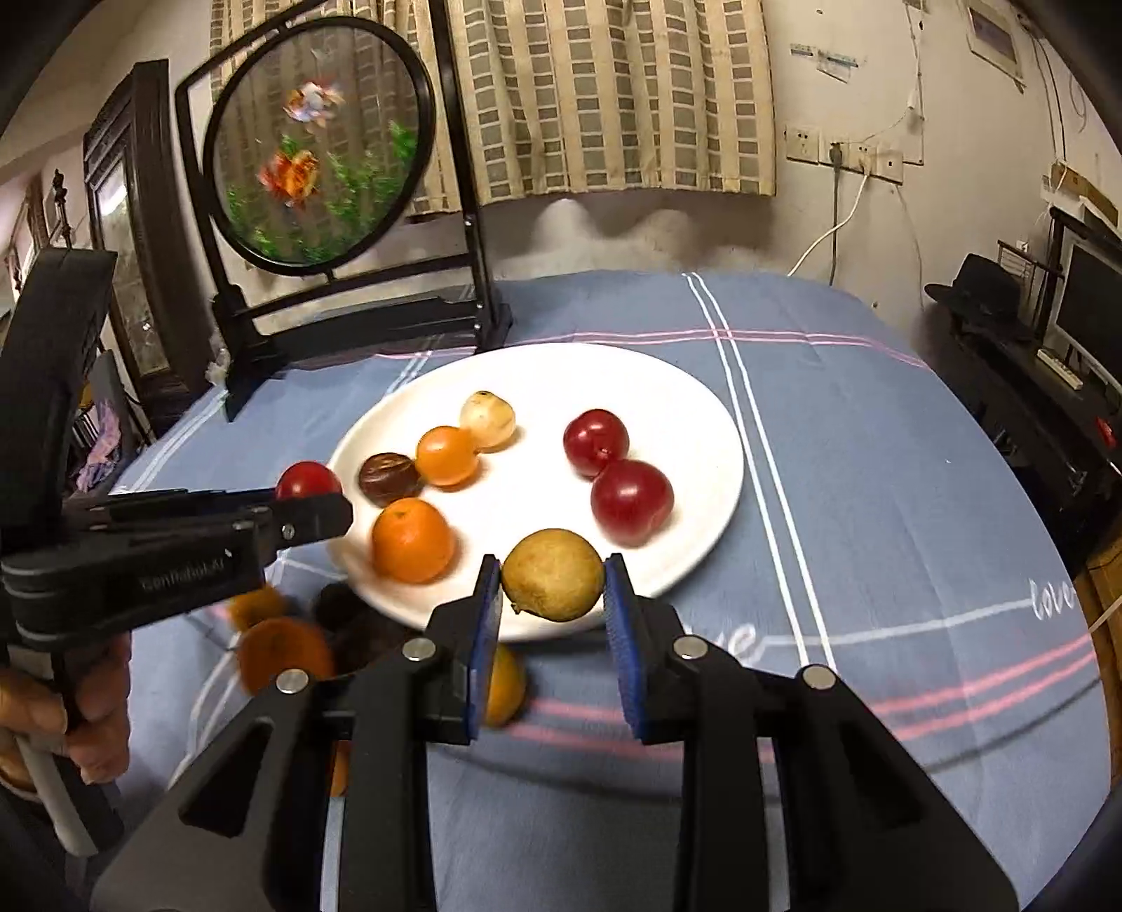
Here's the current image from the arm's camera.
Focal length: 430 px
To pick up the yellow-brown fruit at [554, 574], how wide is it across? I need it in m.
0.027
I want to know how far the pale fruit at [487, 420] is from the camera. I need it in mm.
273
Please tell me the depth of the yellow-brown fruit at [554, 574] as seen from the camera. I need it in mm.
107
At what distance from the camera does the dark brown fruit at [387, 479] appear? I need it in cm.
24.7
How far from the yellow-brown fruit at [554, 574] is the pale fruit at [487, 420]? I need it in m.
0.179
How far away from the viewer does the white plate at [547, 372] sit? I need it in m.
0.336
